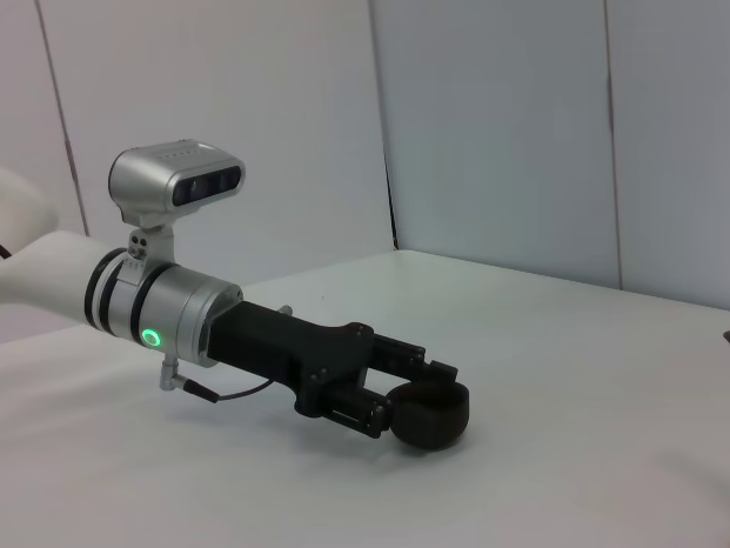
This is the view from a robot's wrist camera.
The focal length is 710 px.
Operator: nearer the camera? the surface at (523, 42) or the surface at (393, 153)
Robot: the surface at (523, 42)
Operator: Not the pixel distance, the real one: how far is the surface at (402, 222) from the surface at (669, 321)? Give it in centimetres.
Robot: 47.9cm
Operator: What's the distance between the surface at (393, 153) and the surface at (523, 42)? Give it in centimetres.
Robot: 29.5cm
Operator: distance from camera to the surface at (215, 114)? Give it in centimetres.
Robot: 87.3cm
Operator: Is the distance from the camera to the surface at (345, 142) greater than the distance to the surface at (669, 321)?
Robot: yes
Operator: From the camera's point of view, is the surface at (493, 494) or the surface at (402, 222) farther away?
Robot: the surface at (402, 222)
